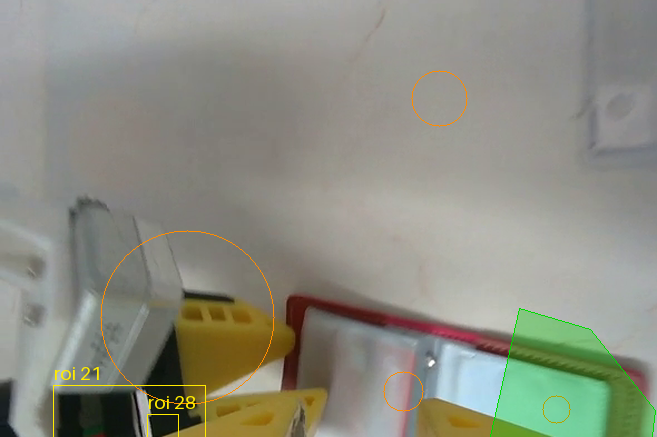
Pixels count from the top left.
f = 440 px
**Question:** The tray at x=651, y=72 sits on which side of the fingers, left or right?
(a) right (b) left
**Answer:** a

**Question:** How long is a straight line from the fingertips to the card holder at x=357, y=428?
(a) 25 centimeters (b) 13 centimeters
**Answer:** b

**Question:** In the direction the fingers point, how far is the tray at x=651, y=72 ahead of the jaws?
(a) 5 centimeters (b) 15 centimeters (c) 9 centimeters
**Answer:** c

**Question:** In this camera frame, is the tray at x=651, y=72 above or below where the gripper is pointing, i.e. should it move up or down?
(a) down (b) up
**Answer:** b

